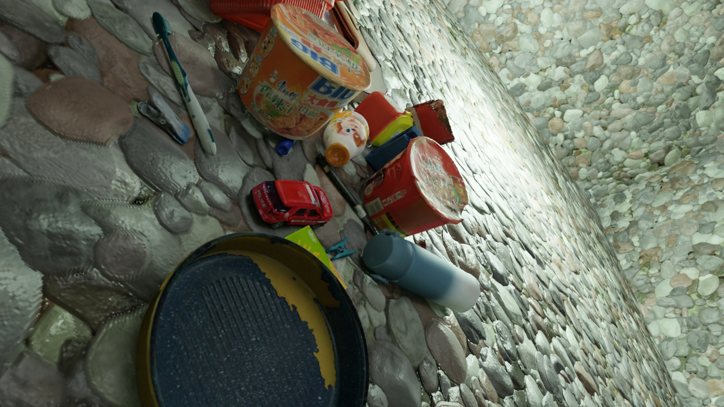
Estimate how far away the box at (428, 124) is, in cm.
101.7
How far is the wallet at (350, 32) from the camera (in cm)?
88.7
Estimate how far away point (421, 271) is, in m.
0.70
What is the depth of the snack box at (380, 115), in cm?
91.3
